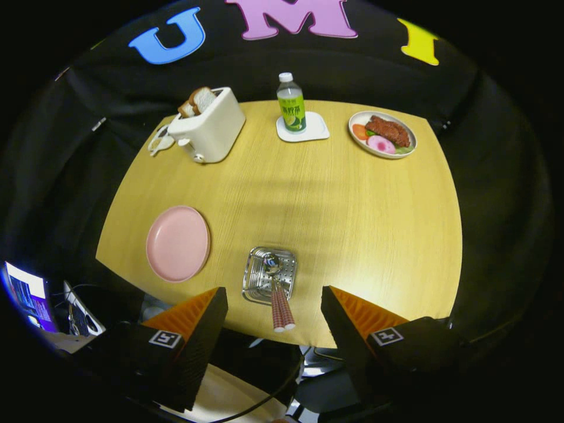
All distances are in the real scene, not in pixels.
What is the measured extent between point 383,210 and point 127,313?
175.0 centimetres

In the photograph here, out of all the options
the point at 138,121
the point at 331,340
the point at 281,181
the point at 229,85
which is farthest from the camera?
the point at 138,121

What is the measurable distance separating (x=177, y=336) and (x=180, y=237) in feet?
1.309

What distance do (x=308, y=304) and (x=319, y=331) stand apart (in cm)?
6.7

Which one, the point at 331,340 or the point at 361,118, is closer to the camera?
the point at 331,340

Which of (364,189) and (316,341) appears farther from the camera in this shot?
(364,189)

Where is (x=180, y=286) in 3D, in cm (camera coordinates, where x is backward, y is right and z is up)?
(-35.9, -22.9, -19.2)

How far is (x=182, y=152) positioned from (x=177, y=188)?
178mm

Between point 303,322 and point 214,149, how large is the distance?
483mm

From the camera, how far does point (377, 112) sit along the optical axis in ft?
1.492

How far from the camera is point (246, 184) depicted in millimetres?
449

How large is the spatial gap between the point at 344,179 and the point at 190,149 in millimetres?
388

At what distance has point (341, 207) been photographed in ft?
1.250

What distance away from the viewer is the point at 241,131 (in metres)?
0.547

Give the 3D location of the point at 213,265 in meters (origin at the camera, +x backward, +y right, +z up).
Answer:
(-0.370, -0.143, -0.128)

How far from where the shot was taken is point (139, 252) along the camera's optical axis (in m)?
0.417

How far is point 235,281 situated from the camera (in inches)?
13.69

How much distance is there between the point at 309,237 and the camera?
0.365 meters

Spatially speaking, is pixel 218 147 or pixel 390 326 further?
pixel 218 147

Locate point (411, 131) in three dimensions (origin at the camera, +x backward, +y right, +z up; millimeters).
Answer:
(-403, 363, 261)

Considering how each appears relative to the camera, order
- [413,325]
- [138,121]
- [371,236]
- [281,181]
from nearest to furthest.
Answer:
[413,325], [371,236], [281,181], [138,121]

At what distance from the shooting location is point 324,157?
44.6cm

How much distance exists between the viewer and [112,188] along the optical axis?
0.770m
